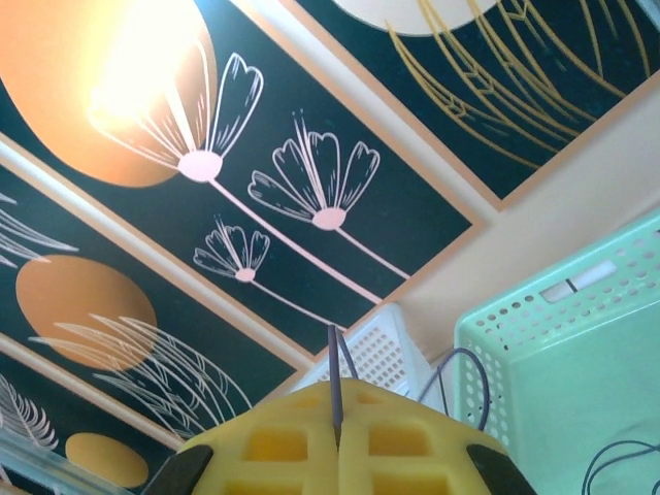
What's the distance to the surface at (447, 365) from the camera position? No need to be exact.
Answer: 21 in or so.
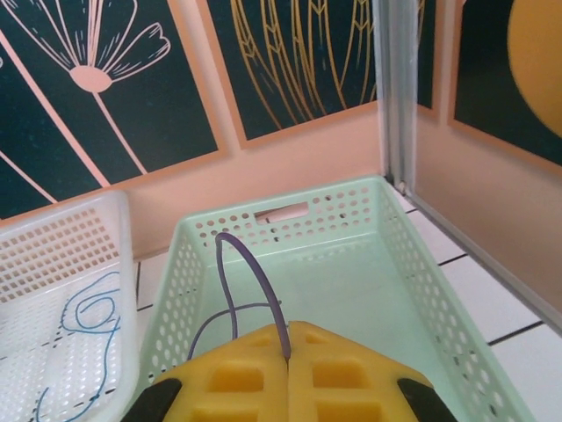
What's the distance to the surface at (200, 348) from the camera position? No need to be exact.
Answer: 14 in or so.
